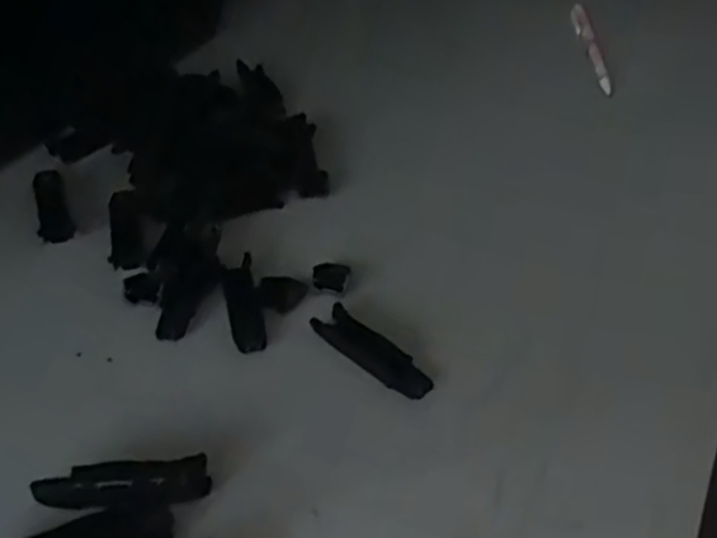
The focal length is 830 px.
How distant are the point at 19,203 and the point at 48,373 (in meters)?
0.129

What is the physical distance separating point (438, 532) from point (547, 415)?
0.253 feet

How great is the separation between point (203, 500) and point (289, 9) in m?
0.519

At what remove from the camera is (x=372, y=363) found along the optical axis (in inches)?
14.80

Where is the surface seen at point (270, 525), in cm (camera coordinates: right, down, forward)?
(-3.3, 9.7, 31.5)

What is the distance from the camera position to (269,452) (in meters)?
0.339

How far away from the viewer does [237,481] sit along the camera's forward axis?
329mm

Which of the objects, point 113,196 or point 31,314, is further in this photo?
point 113,196

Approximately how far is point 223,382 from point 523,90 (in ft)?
1.927

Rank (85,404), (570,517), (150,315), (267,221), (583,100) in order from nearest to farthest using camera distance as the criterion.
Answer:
(570,517)
(85,404)
(150,315)
(267,221)
(583,100)

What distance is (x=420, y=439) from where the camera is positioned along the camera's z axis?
348mm

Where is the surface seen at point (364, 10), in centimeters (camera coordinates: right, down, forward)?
(0.6, -23.3, 74.9)

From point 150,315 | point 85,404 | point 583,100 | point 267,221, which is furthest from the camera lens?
point 583,100

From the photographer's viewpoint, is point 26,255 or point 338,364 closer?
point 338,364

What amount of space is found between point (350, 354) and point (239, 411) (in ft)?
0.191

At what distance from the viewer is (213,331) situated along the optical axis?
390 millimetres

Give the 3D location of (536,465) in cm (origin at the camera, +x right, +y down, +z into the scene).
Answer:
(7.3, 8.1, 34.1)

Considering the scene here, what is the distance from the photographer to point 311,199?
47.8cm

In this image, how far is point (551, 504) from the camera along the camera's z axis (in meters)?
0.327

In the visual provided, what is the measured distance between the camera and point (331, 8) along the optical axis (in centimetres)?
74.3

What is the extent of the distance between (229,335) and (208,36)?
0.272 metres

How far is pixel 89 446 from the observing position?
34.4 centimetres

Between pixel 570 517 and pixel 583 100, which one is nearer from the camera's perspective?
pixel 570 517
